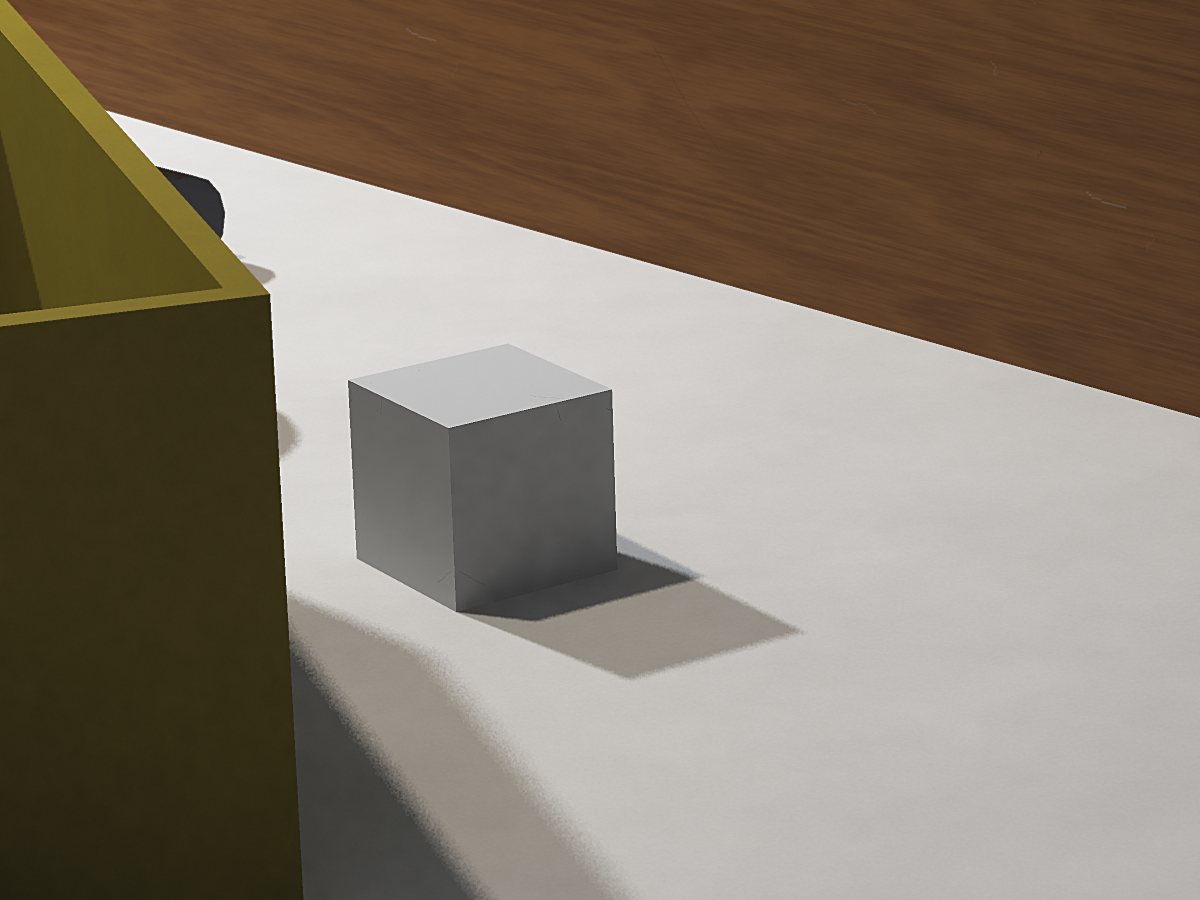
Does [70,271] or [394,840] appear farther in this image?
[70,271]

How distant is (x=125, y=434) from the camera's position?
78.6 cm

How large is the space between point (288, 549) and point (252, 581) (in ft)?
0.688

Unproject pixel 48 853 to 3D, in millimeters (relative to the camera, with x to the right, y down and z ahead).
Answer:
(-99, 72, 805)

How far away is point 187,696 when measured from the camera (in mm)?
805

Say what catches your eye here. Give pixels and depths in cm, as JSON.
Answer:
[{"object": "cube", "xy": [483, 475], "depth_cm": 96.6}]

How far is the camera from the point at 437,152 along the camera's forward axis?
1.271 m

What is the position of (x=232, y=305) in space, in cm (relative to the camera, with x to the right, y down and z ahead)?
(-6.4, -2.5, 78.5)

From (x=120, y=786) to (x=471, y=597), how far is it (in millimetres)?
179

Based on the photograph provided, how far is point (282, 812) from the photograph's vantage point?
2.682 ft

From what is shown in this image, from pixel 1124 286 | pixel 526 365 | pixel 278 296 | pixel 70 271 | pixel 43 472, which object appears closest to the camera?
pixel 43 472

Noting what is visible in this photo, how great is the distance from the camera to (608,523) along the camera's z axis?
98.8cm

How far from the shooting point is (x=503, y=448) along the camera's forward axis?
96.7 cm

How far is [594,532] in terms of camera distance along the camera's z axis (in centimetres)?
98.7

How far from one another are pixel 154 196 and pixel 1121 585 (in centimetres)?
24.7

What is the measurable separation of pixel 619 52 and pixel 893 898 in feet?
1.390

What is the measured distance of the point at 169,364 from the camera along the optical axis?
784 millimetres
